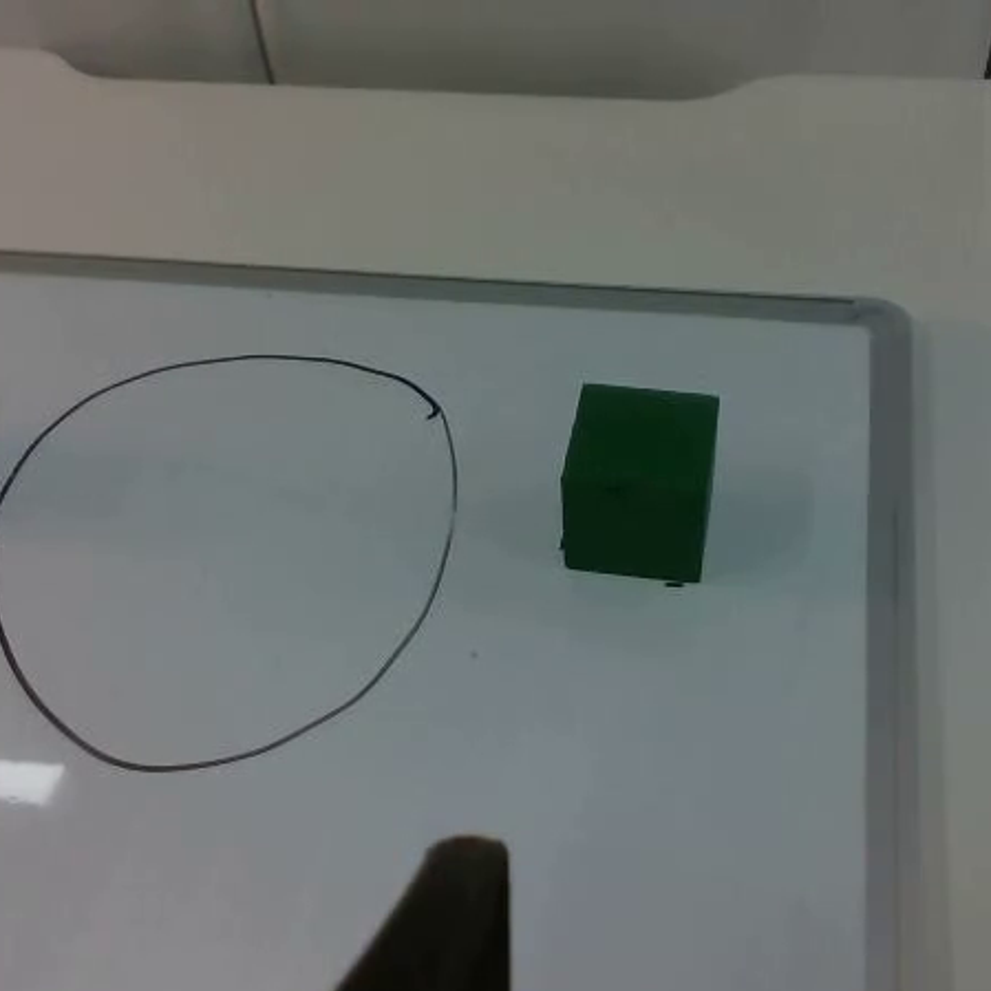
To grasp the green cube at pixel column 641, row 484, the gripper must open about 2.0 in.
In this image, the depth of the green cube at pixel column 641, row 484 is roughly 17.5 in.
